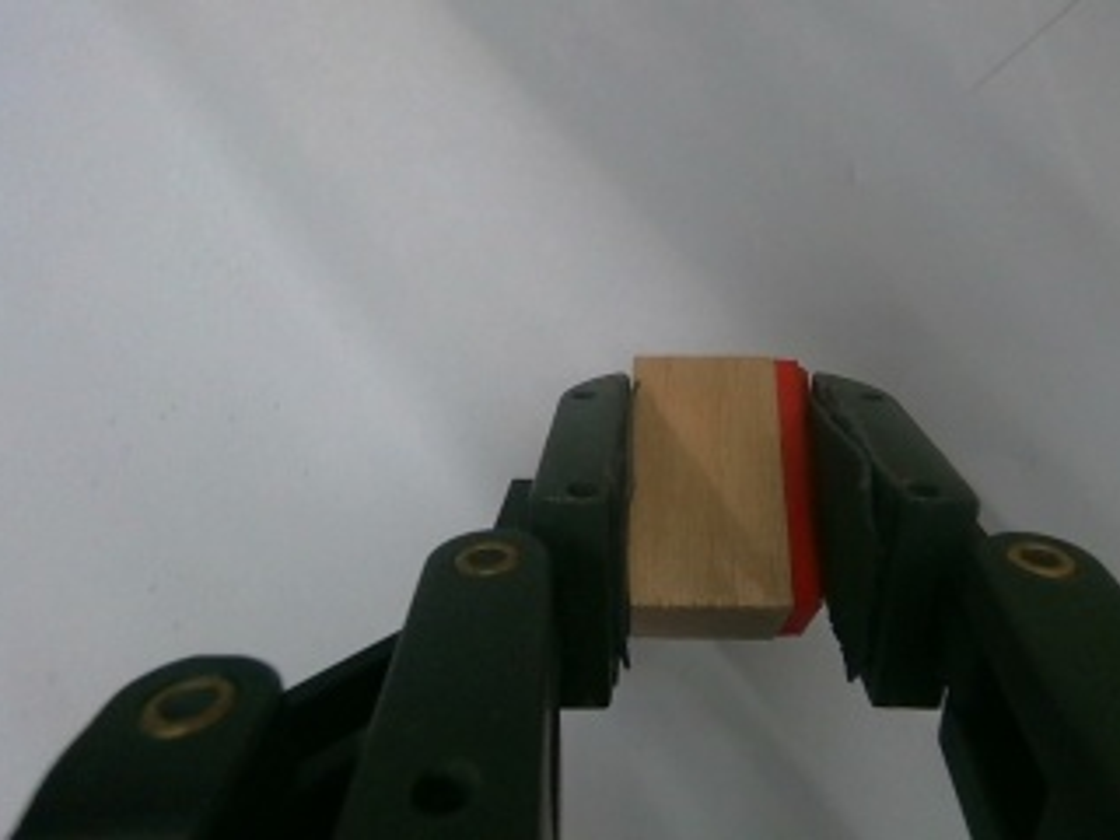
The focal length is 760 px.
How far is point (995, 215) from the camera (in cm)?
13.5
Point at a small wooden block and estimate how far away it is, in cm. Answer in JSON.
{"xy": [715, 502], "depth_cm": 8.2}
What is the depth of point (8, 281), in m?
0.14
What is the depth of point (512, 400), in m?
0.13
